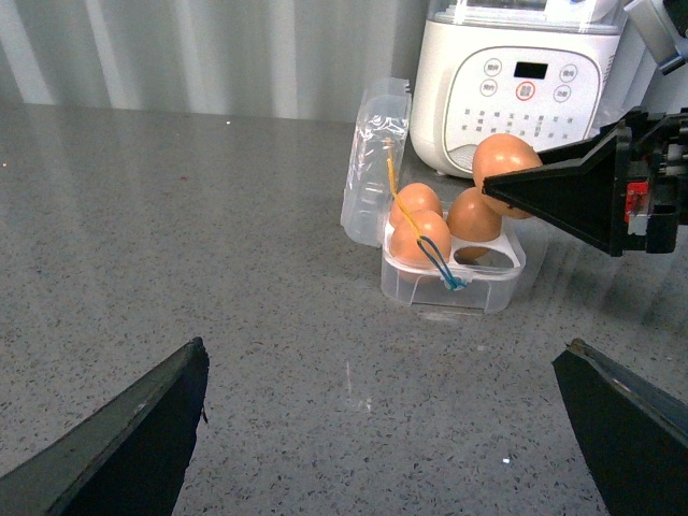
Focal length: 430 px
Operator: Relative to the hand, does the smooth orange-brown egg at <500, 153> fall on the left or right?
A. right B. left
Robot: A
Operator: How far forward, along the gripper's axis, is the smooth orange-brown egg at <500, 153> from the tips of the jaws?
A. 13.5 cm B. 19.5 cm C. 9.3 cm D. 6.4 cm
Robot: B
